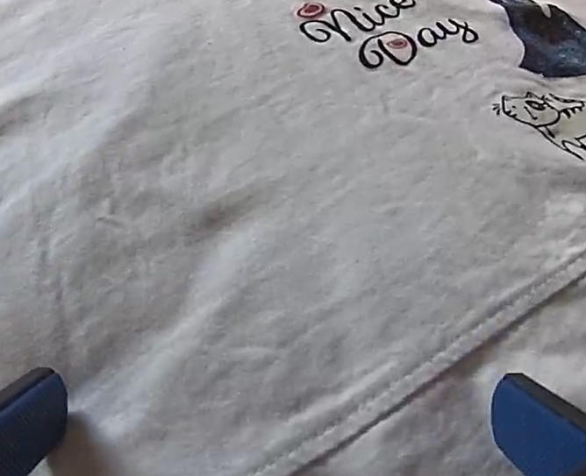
camera depth of the surface at column 419, row 330 (inches) ... 6.7
camera depth of the surface at column 228, row 432 (inches) ... 5.7
camera depth of the surface at column 365, row 92 (inches) ... 9.3
camera depth of the surface at column 584, row 17 (inches) ... 11.9
camera depth of the surface at column 138, row 81 (inches) ... 9.0
